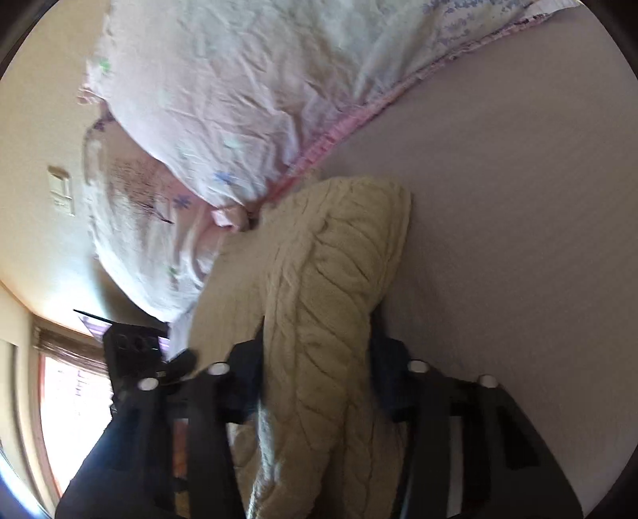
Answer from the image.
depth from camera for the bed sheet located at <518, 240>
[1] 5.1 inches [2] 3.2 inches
[2] 3.2 inches
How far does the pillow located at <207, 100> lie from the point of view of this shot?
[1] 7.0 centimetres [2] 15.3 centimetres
[2] 15.3 centimetres
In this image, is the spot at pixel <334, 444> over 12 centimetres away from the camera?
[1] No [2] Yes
[1] No
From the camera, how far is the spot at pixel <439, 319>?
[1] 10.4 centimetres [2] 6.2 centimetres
[1] 10.4 centimetres
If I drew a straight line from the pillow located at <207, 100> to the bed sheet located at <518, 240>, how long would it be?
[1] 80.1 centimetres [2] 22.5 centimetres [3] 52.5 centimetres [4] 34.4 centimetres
[2] 22.5 centimetres
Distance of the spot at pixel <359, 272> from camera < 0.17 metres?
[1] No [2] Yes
[2] Yes
